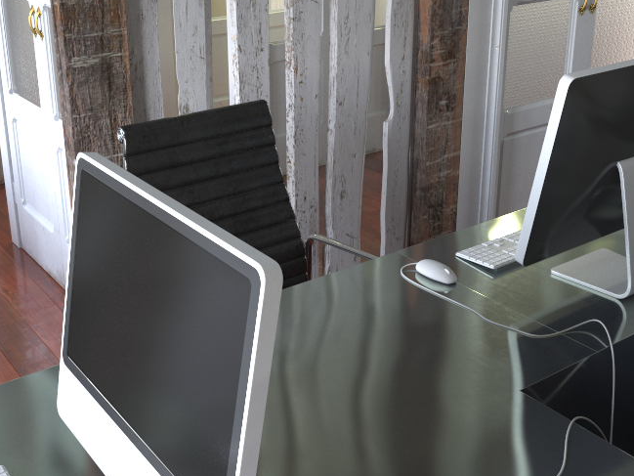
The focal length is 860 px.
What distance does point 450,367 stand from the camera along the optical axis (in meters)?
1.61

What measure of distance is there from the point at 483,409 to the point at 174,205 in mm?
722

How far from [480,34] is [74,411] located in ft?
7.24

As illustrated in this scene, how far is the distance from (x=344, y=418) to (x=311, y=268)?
0.96m

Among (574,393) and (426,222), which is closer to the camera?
(574,393)

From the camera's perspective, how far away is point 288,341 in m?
1.68

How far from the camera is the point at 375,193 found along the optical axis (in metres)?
4.47

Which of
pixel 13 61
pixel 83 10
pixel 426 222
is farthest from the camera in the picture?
pixel 13 61

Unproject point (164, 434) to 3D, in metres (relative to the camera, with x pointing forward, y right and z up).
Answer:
(1.06, -0.19, -0.24)

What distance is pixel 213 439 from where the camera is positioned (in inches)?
38.2

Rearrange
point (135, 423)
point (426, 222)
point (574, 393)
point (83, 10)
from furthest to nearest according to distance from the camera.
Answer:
point (426, 222)
point (83, 10)
point (574, 393)
point (135, 423)

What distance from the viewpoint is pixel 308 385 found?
1.55 meters

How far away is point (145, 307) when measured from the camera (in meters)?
1.08

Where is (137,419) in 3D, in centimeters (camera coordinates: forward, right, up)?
(112, -23, -23)

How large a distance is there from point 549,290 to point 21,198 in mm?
2524

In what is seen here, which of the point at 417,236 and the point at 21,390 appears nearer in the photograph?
the point at 21,390

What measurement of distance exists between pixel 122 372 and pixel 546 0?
2.65 meters

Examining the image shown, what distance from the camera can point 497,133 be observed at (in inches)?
127

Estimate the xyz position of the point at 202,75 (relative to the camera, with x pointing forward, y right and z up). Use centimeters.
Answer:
(245, -33, 47)

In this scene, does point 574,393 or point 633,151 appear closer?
point 574,393

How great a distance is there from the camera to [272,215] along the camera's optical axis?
2.26 m

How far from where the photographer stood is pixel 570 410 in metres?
1.66

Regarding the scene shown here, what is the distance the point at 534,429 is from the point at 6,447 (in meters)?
0.84
